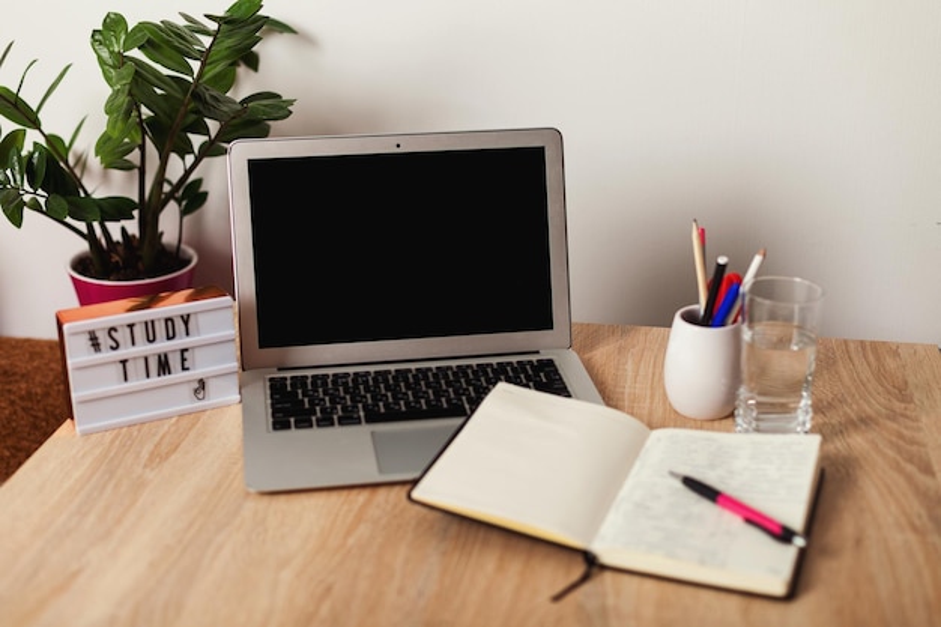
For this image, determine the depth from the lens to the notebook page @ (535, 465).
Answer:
1.35 m
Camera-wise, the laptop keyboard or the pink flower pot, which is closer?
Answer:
the laptop keyboard
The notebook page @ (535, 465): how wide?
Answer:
0.12 m
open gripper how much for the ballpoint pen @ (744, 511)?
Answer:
0.01 m
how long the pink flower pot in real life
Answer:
0.13 m
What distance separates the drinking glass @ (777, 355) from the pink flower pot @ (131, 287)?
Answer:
0.74 m
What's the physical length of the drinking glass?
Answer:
0.13 m
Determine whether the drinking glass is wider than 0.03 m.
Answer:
yes
